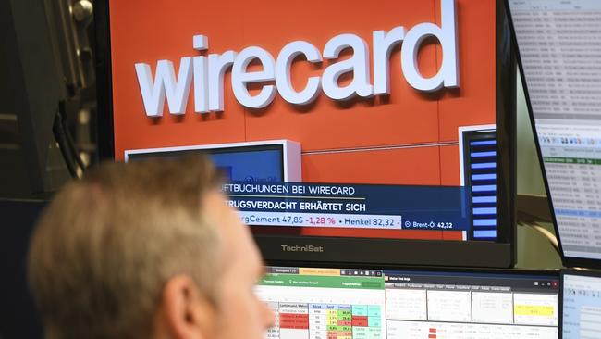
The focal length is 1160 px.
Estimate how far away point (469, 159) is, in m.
1.401
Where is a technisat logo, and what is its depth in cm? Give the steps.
Location: (301, 248)
Edge pixels: (282, 248), (323, 248)
Span in the image = 323 - 282 = 41 px
Real span: about 5.0 cm
Depth = focal length * real span / span in the image = 1160 * 5.0 / 41 = 141.5 cm
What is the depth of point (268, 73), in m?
1.482
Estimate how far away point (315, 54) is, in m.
1.467
